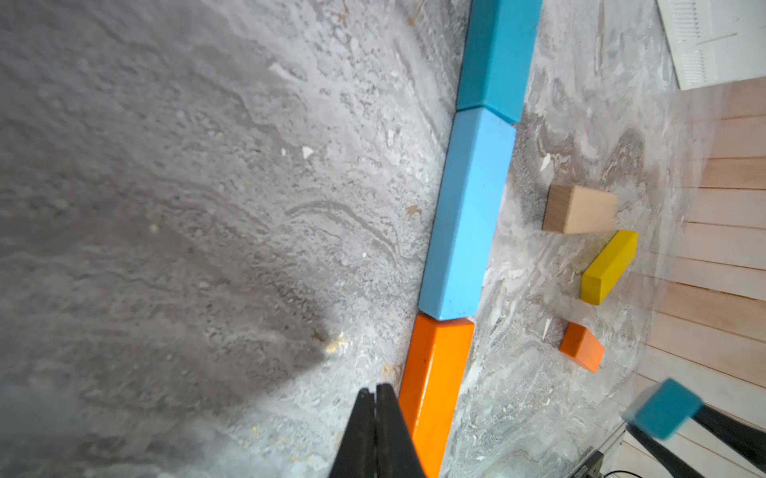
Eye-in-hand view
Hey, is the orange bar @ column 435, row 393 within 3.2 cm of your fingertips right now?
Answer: No
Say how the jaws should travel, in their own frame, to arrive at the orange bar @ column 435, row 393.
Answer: Right: 2.8 cm, down: 2.8 cm, forward: 2.1 cm
